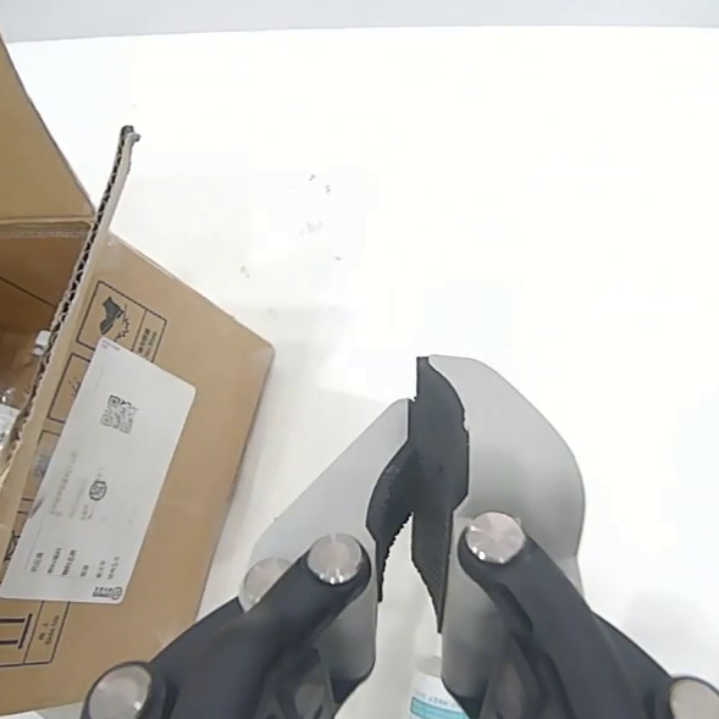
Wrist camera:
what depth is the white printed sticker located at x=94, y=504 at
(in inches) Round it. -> 12 in
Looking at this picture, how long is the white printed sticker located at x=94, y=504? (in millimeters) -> 126 mm
